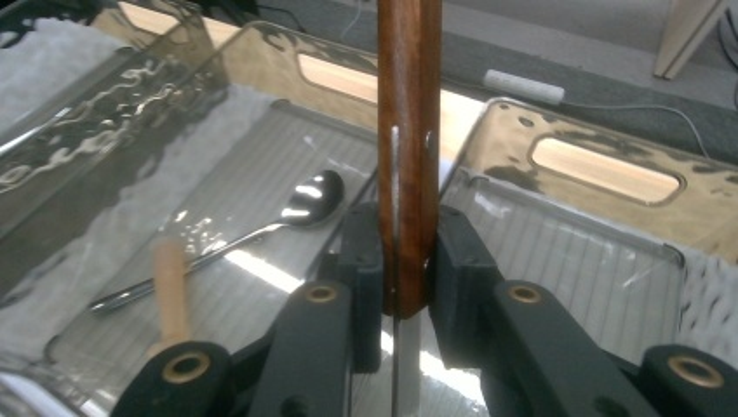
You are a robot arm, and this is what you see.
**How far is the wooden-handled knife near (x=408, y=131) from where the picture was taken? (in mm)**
The depth is 82 millimeters.

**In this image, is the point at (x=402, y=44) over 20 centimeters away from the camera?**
Nope

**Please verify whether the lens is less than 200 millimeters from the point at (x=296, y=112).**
Nope

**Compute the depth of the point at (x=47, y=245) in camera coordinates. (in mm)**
Looks like 210 millimeters.

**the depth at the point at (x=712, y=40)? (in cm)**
Approximately 139.6 centimeters.

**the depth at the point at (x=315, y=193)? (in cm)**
The camera is 25.6 centimeters from the point at (x=315, y=193).

